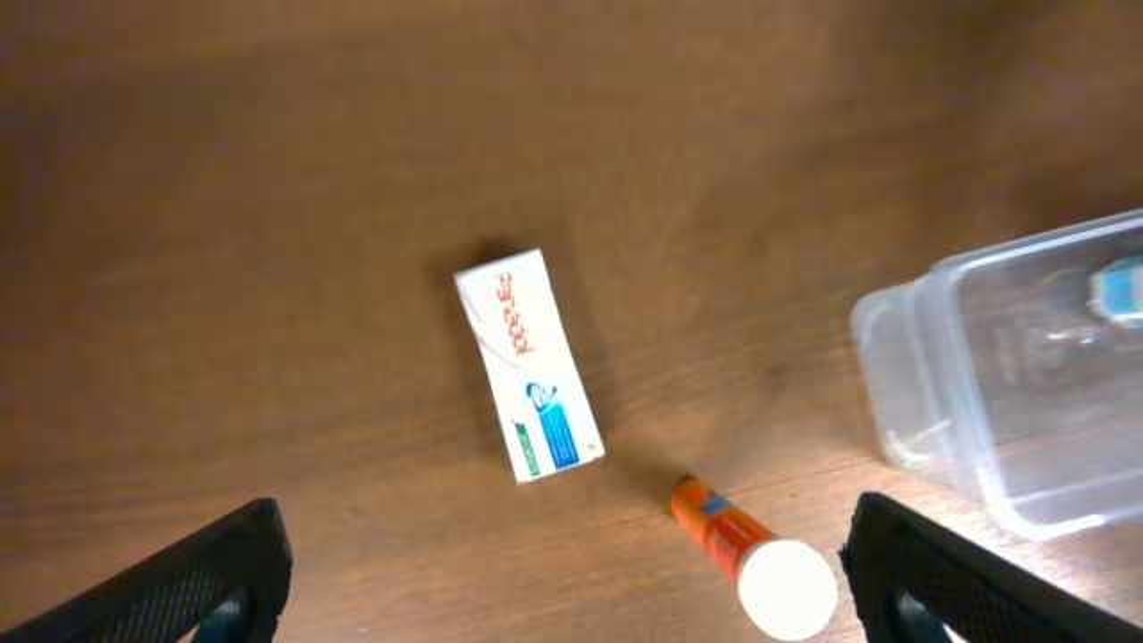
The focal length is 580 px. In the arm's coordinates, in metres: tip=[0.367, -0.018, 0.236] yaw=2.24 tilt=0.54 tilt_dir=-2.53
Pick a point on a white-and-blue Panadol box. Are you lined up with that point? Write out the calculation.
White-and-blue Panadol box: pixel (554, 440)
Where the gripper would land: (555, 416)
Offset right in the picture ≈ -0.001 m
Offset up in the picture ≈ -0.012 m
Picture right, in the arm's axes = (cos(yaw), sin(yaw)) = (cos(2.24), sin(2.24)) = (-0.620, 0.784)
Picture up, in the arm's axes = (-sin(yaw), cos(yaw)) = (-0.784, -0.620)
Move = offset right × picture right + offset up × picture up = -0.001 × (-0.620, 0.784) + (-0.012) × (-0.784, -0.620) = (0.010, 0.007) m
Target = tip + move = (0.367, -0.018) + (0.010, 0.007) = (0.377, -0.011) m
Distance to move = √(0.010² + 0.007²) = 0.012 m
Lined up (within 0.02 m)? 0.012 < 0.02, so yes
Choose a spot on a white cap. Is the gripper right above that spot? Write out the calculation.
White cap: pixel (788, 583)
Where the gripper would land: (555, 416)
Offset right in the picture ≈ 0.086 m
Offset up in the picture ≈ -0.051 m
Picture right, in the arm's axes = (cos(yaw), sin(yaw)) = (cos(2.24), sin(2.24)) = (-0.620, 0.784)
Picture up, in the arm's axes = (-sin(yaw), cos(yaw)) = (-0.784, -0.620)
Move = offset right × picture right + offset up × picture up = 0.086 × (-0.620, 0.784) + (-0.051) × (-0.784, -0.620) = (-0.013, 0.099) m
Target = tip + move = (0.367, -0.018) + (-0.013, 0.099) = (0.354, 0.081) m
Distance to move = √((-0.013)² + 0.099²) = 0.100 m
Lined up (within 0.02 m)? 0.100 ≥ 0.02, so no
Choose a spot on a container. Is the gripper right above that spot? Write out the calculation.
Container: pixel (1002, 359)
Where the gripper would land: (555, 416)
Offset right in the picture ≈ 0.280 m
Offset up in the picture ≈ 0.035 m
Picture right, in the arm's axes = (cos(yaw), sin(yaw)) = (cos(2.24), sin(2.24)) = (-0.620, 0.784)
Picture up, in the arm's axes = (-sin(yaw), cos(yaw)) = (-0.784, -0.620)
Move = offset right × picture right + offset up × picture up = 0.280 × (-0.620, 0.784) + 0.035 × (-0.784, -0.620) = (-0.201, 0.198) m
Target = tip + move = (0.367, -0.018) + (-0.201, 0.198) = (0.166, 0.180) m
Distance to move = √((-0.201)² + 0.198²) = 0.282 m
Lined up (within 0.02 m)? 0.282 ≥ 0.02, so no
